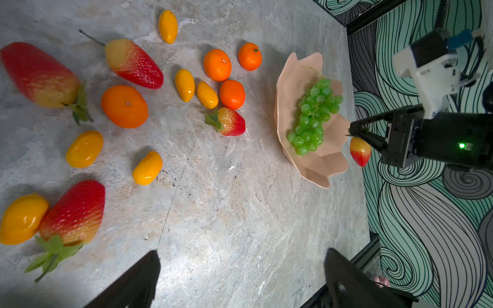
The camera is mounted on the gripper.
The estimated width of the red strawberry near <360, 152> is 3.8 centimeters.
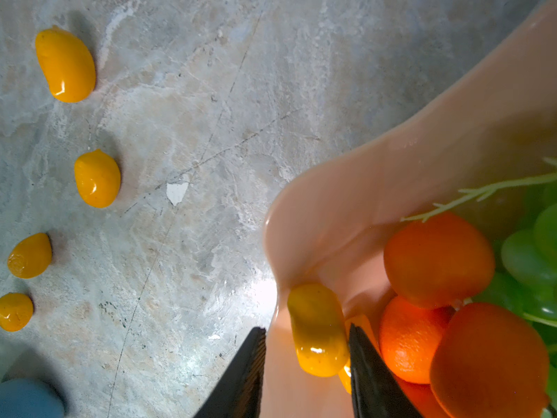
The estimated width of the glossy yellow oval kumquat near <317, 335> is 2.2 centimeters.
